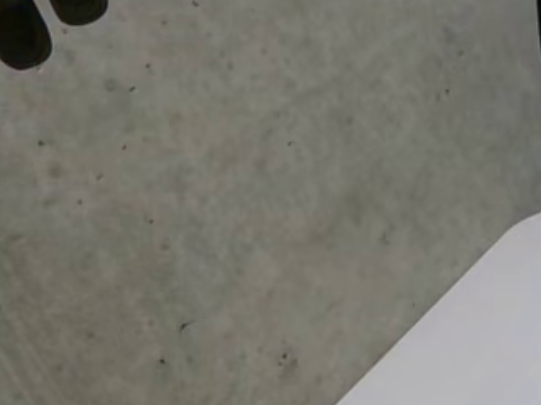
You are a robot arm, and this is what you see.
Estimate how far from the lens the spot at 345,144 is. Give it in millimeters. 797 mm.
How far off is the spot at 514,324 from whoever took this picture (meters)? 0.65 m.
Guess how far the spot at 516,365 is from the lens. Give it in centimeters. 57 cm.
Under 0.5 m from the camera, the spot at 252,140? No.
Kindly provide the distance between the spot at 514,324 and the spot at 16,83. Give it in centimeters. 52 cm.
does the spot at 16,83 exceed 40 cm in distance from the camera Yes.
